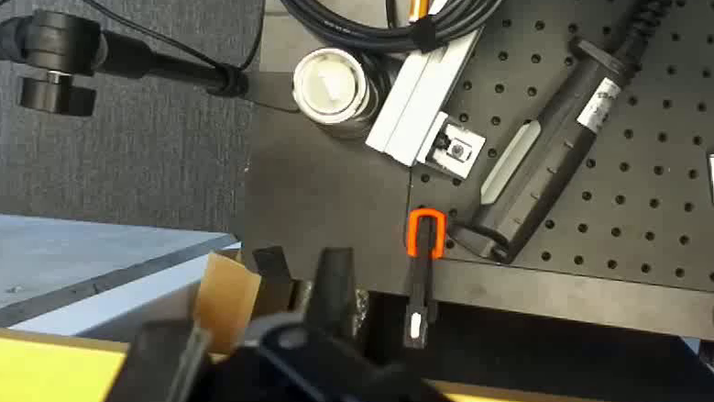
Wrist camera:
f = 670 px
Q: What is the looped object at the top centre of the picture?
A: It is a coiled black cable.
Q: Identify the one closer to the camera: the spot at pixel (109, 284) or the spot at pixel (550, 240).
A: The spot at pixel (550, 240)
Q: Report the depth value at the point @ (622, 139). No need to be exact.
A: Approx. 52 centimeters
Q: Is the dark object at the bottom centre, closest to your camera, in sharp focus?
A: No, it looks blurry and out of focus.
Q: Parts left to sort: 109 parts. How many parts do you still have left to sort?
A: I still have 109 parts left to sort.
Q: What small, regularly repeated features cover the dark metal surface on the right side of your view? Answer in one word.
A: Holes
